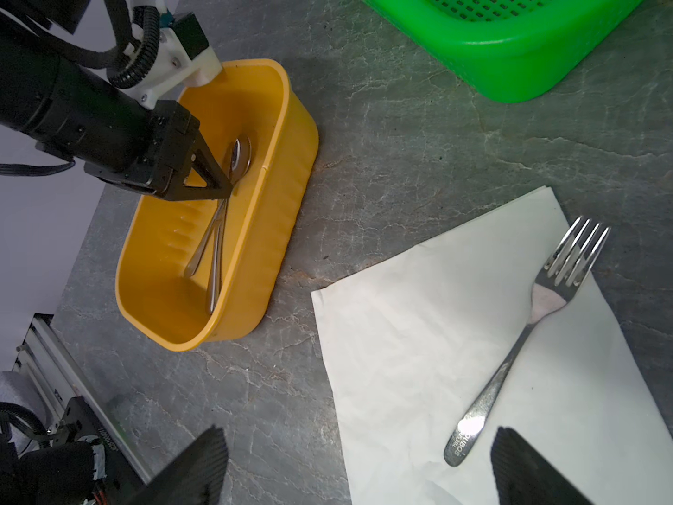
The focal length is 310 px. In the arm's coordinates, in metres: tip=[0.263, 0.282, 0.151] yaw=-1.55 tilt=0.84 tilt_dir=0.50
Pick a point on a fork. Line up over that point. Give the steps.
Fork: pixel (530, 327)
Spot straight below the gripper: (447, 395)
Error right in the picture ≈ 0.054 m
Error up in the picture ≈ 0.040 m
Picture right, in the arm's axes = (cos(yaw), sin(yaw)) = (cos(-1.55), sin(-1.55)) = (0.021, -1.000)
Picture up, in the arm's axes = (-sin(yaw), cos(yaw)) = (1.000, 0.021)
Move = error right × picture right + error up × picture up = 0.054 × (0.021, -1.000) + 0.040 × (1.000, 0.021) = (0.041, -0.053) m
Target = tip + move = (0.263, 0.282) + (0.041, -0.053) = (0.304, 0.229) m
Distance to move = √(0.041² + (-0.053)²) = 0.067 m
Lined up already (within 0.02 m)? 0.067 ≥ 0.02, so no
